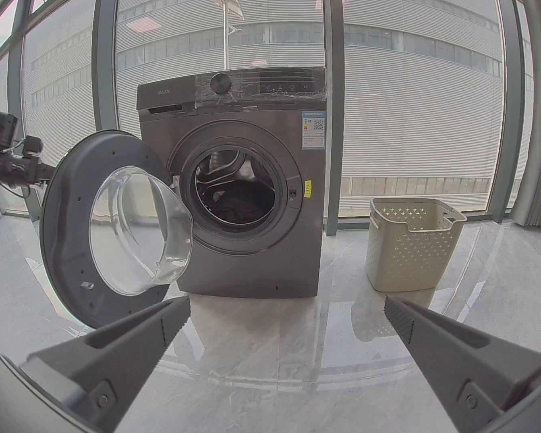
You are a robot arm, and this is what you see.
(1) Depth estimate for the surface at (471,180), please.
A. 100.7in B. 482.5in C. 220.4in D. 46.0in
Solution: D
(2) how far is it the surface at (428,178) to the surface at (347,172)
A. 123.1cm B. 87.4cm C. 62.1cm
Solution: C
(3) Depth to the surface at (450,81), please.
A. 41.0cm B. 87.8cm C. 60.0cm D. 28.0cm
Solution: B
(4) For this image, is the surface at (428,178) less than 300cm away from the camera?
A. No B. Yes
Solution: B
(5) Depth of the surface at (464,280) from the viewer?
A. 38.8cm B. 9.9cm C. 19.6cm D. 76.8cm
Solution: D
